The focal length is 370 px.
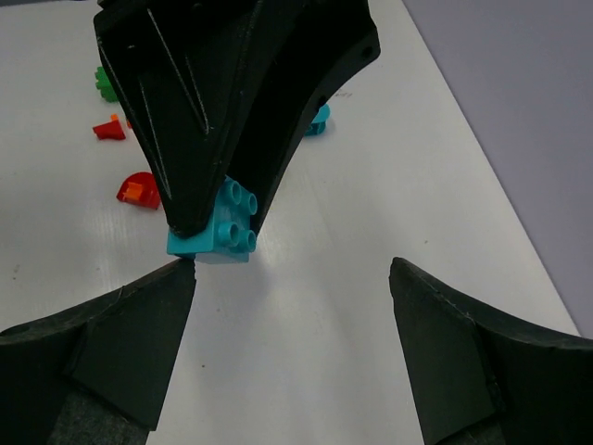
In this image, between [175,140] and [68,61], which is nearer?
[175,140]

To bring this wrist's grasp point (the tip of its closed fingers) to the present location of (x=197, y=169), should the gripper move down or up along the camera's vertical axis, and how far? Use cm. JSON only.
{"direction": "up", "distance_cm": 3.7}

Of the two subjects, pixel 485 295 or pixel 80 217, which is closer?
pixel 80 217

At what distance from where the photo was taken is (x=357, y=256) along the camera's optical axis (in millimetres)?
448

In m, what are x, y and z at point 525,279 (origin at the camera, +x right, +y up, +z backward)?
(0.288, -0.076, -0.467)

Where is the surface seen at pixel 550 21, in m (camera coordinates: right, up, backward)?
(0.272, 0.219, -0.396)

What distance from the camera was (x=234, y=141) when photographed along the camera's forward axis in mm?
129

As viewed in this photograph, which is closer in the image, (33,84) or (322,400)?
(322,400)

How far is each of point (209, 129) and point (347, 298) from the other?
335mm

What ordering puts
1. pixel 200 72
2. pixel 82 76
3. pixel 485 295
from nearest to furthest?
1. pixel 200 72
2. pixel 485 295
3. pixel 82 76

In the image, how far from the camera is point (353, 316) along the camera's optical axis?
421 mm

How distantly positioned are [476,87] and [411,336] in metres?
0.505

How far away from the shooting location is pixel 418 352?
112mm

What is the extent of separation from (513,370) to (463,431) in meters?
0.030

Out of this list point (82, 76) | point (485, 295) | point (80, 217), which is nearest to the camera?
point (80, 217)

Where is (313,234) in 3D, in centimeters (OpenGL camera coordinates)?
(1.2, -1.6, -45.0)

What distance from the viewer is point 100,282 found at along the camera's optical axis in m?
0.398

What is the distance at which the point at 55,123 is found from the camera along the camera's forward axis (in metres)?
0.457

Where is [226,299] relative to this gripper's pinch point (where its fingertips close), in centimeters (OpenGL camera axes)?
(-8.2, -7.1, -26.0)

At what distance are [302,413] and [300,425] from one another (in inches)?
0.45

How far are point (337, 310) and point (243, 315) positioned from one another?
108 mm

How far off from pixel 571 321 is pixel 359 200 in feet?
1.009

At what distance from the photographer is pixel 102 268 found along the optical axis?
403 millimetres

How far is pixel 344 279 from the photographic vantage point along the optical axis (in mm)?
435

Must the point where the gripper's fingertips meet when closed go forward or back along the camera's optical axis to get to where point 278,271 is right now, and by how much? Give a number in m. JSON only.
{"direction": "forward", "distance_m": 0.279}

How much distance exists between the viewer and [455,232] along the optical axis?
0.477 meters

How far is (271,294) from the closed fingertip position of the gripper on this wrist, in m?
0.278
